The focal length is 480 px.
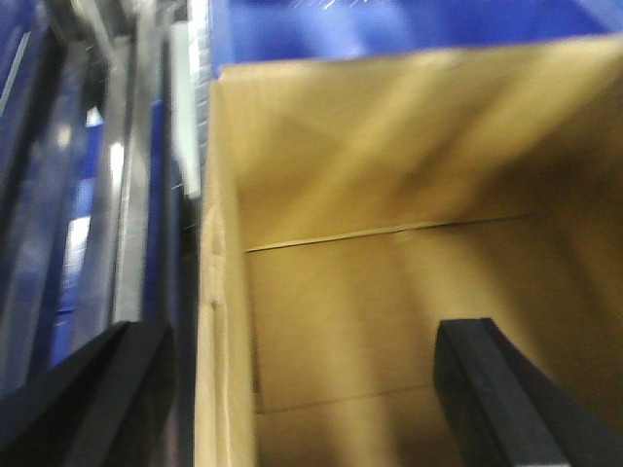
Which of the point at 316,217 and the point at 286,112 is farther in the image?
the point at 316,217

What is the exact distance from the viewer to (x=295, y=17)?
717mm

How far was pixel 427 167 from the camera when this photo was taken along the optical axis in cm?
39.3

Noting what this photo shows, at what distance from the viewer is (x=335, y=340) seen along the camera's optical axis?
1.313 feet

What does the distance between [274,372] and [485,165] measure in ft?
0.795

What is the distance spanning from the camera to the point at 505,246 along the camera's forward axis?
465mm

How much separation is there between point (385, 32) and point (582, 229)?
40.0 cm

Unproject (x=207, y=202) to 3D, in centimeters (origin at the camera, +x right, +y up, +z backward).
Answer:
(-4.7, 0.5, -24.2)

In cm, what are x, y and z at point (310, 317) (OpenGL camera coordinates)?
(0.8, -9.1, -41.2)

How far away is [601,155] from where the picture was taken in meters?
0.398

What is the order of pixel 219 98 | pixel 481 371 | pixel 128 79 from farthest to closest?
1. pixel 128 79
2. pixel 219 98
3. pixel 481 371

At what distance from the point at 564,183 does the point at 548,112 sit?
0.301 ft

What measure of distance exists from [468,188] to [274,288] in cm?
19.2

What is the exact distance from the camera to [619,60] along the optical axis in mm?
322

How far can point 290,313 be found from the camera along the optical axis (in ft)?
1.358

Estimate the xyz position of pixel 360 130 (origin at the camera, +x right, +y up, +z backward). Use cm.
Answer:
(4.4, 5.9, -34.9)

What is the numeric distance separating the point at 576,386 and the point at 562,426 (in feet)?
1.215

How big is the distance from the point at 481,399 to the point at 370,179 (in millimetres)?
312

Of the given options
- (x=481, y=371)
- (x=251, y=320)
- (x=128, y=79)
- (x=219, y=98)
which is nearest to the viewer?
(x=481, y=371)

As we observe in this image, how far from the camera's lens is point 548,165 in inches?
16.51

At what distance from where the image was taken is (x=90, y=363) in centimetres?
9.4

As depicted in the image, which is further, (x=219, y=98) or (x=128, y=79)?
(x=128, y=79)

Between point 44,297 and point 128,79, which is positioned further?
point 128,79
